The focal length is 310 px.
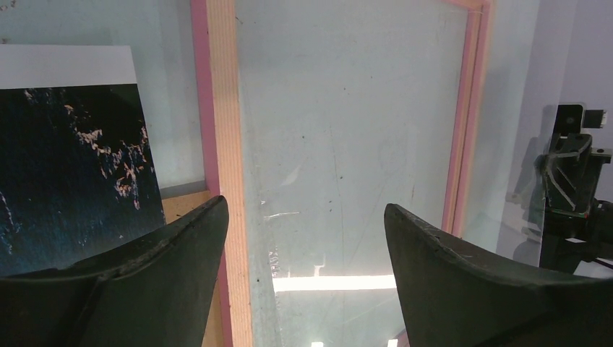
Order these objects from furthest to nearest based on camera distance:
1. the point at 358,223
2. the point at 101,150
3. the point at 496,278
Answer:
the point at 358,223 → the point at 101,150 → the point at 496,278

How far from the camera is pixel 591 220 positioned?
37.7 cm

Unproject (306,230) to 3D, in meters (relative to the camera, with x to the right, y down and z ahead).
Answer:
(-0.002, 0.046, 0.254)

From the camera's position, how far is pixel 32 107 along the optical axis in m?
0.131

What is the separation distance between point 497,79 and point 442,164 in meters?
0.168

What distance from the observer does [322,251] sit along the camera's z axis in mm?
271

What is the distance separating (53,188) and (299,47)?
6.36 inches

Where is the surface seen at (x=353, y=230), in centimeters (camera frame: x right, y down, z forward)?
(4.3, 5.3, 29.3)

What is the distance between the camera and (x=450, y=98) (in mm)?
359

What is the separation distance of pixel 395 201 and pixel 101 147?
10.50 inches

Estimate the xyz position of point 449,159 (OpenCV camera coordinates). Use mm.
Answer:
(178, -19, 391)

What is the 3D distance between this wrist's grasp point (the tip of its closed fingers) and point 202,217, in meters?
0.048

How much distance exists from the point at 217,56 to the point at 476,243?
1.678 ft

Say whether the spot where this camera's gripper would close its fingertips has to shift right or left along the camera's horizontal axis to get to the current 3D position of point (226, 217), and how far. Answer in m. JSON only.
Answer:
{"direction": "left", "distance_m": 0.038}

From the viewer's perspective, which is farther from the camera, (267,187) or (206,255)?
(267,187)

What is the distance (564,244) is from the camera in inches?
15.26

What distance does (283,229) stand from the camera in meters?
0.237

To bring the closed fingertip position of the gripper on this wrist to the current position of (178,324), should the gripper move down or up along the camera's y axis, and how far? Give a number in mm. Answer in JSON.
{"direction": "down", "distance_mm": 29}

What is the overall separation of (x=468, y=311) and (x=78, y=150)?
6.64 inches

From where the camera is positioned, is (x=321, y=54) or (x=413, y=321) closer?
(x=413, y=321)

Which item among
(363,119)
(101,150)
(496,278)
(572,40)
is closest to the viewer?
(496,278)

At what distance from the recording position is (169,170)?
6.85 inches

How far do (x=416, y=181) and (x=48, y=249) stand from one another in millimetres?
320

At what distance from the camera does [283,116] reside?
8.50 inches

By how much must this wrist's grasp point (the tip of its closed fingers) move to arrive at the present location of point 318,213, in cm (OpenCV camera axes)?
(1.0, 1.5, 10.9)

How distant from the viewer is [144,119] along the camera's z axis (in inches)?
6.32

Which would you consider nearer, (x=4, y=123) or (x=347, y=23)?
(x=4, y=123)
